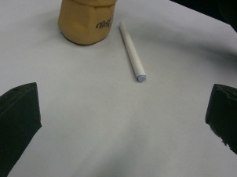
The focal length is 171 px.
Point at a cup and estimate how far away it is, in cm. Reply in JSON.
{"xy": [87, 15], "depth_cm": 22.1}
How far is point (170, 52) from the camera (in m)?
0.292
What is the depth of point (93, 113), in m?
0.175
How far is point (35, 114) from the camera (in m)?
0.078
